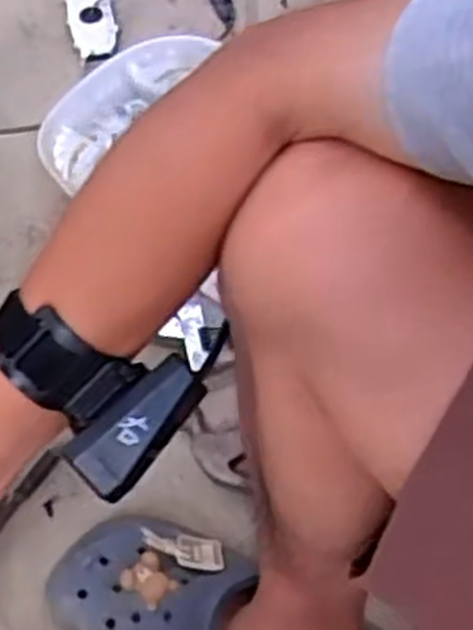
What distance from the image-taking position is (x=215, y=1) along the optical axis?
1123mm

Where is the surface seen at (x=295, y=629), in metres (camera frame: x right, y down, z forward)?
(0.036, 0.191, 0.570)

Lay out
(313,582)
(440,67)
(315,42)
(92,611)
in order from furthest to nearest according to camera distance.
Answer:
(92,611)
(313,582)
(315,42)
(440,67)

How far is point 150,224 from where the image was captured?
1.266 ft

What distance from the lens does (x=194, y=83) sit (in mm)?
385

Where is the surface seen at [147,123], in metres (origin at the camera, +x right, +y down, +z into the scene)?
(-0.038, -0.081, 0.382)

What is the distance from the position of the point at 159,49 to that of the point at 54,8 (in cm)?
19.1

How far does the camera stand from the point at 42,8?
1116 mm

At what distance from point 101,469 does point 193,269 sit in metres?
0.10

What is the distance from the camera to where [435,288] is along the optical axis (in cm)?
34.3

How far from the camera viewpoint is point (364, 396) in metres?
0.36

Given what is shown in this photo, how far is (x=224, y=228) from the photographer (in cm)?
39.5

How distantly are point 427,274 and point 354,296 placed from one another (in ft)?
0.09

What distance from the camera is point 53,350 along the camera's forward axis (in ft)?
1.31

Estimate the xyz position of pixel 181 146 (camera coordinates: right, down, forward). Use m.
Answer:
(-0.023, -0.070, 0.376)

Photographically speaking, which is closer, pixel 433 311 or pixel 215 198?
pixel 433 311

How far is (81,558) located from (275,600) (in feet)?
0.61

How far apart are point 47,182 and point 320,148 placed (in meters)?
0.67

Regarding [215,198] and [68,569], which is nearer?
[215,198]

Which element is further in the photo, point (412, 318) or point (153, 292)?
point (153, 292)

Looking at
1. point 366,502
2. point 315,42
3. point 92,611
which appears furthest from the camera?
point 92,611

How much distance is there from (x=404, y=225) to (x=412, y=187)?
0.050 feet

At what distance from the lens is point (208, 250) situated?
399 mm
